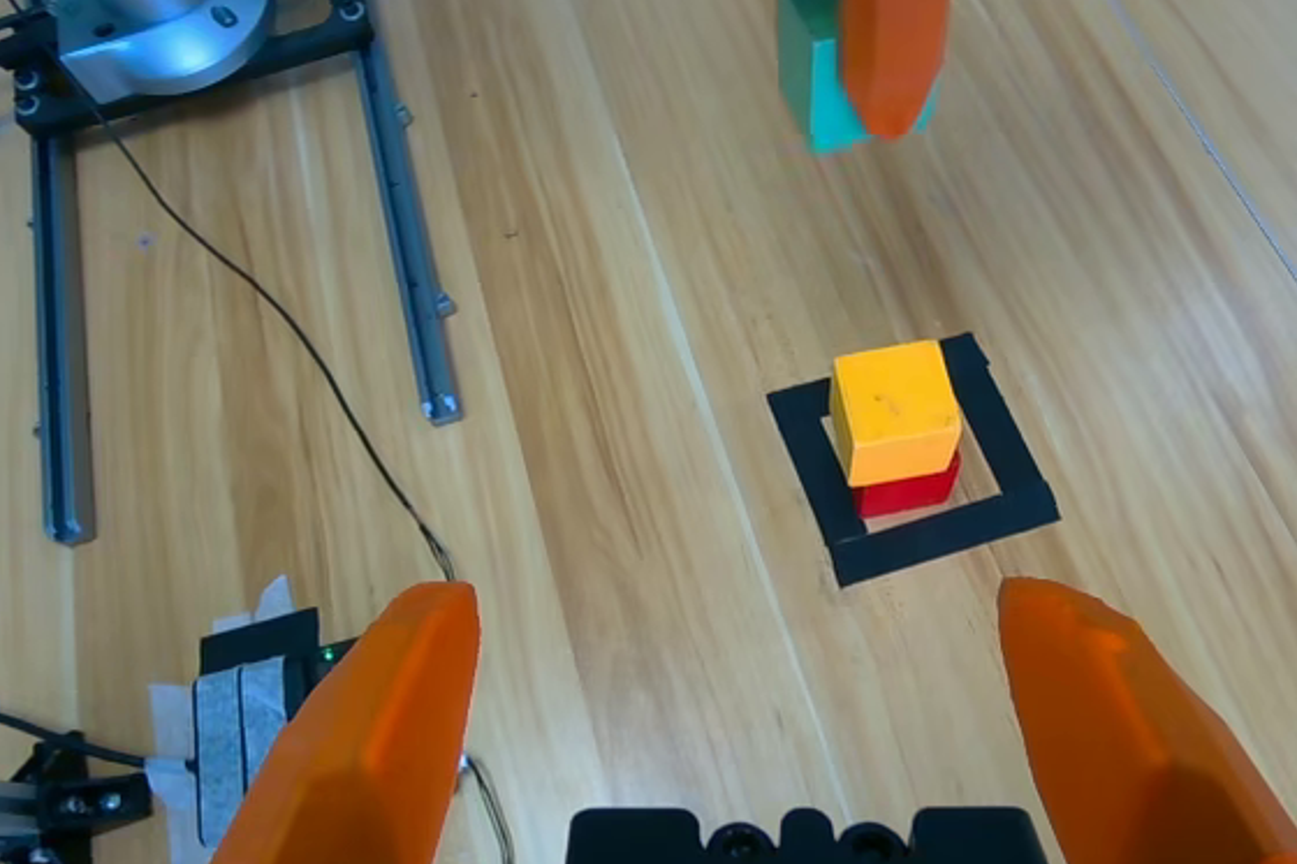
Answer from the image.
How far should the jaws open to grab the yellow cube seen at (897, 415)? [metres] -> about 0.045 metres
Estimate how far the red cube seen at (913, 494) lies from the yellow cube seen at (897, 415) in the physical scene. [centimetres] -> about 6.3 centimetres
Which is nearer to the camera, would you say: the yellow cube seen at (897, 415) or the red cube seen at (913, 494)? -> the yellow cube
